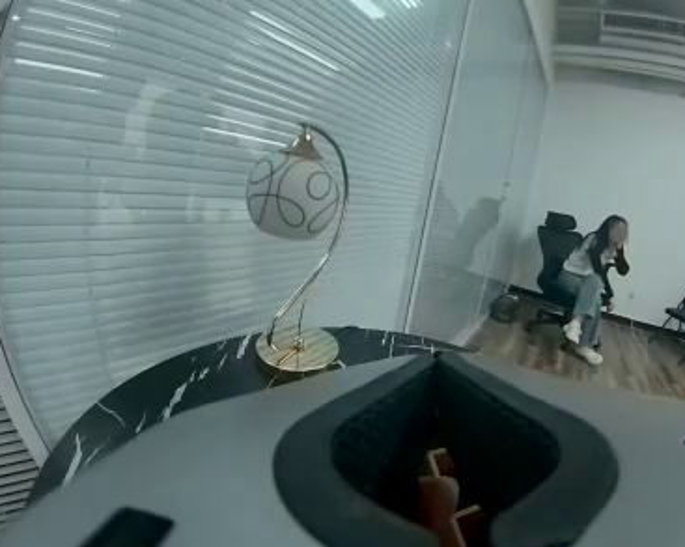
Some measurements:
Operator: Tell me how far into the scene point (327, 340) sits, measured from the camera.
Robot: Roughly 567 millimeters.
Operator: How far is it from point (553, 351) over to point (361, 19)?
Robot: My estimate is 2350 millimeters.
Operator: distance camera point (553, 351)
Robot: Depth: 1760 millimeters.
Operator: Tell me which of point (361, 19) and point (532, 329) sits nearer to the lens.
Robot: The closer one is point (361, 19).
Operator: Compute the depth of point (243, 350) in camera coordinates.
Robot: I'd estimate 549 millimeters.
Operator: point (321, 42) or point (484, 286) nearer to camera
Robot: The closer one is point (321, 42).
